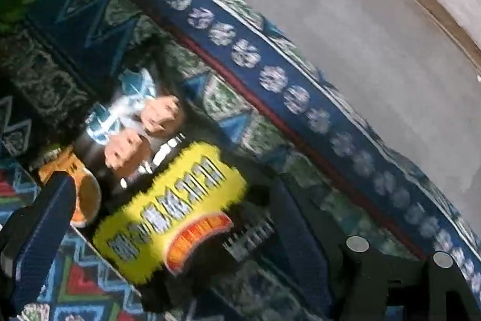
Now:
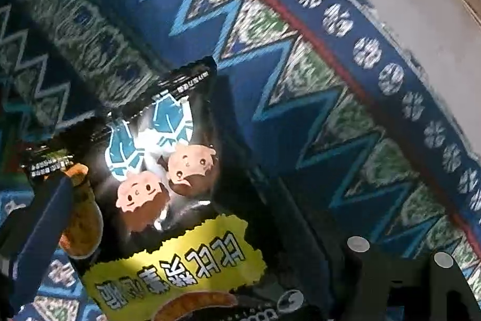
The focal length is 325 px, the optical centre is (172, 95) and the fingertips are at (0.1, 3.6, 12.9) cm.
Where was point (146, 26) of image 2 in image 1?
[90, 68]
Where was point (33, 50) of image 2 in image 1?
[2, 92]
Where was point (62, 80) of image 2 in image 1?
[25, 117]
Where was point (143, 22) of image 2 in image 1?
[87, 65]
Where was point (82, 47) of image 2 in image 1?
[39, 89]
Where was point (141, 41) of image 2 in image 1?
[85, 82]
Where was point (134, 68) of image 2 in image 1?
[82, 104]
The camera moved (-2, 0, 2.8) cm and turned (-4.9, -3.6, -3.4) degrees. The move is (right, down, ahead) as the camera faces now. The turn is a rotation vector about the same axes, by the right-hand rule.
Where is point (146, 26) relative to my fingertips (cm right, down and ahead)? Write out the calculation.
In image 1: (90, 68)
Lens distortion: small
Corrected for the turn = (90, 68) rotated by (4.9, 3.6, 3.4) degrees = (113, 36)
Disparity in x = 113 − 146 = -33 px
Pixels from centre = 113 − 172 = -59 px
Depth = (focal length × move right − pixels from centre × move ahead) / disparity = (325 × (-2) − (-59) × 2.8) / (-33) = (-650 − (-165.2)) / (-33) = -484.8 / (-33) = 14.7 cm
Right of the camera = (x − centre x) × depth / focal length = (146 − 172) × 14.7 / 325 = -1.2 cm
Down from the camera = (y − centre y) × depth / focal length = (26 − 95) × 14.7 / 325 = -3.1 cm
Offset = (right, down, depth) − fingertips = (-1.2, -3.1, 14.7) − (0.1, 3.6, 12.9) = (-1.3, -6.7, 1.8) cm
Would the fingertips close on that exact spot? no
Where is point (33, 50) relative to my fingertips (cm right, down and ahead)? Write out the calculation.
In image 1: (2, 92)
Lens distortion: too large to triangulate
Depth by eye ≈ 14.6 cm
Right of the camera ≈ -6.7 cm
Down from the camera ≈ -2.2 cm
Offset = (right, down, depth) − fingertips = (-6.7, -2.2, 14.6) − (0.1, 3.6, 12.9) = (-6.8, -5.8, 1.7) cm
Would the fingertips close on that exact spot? no
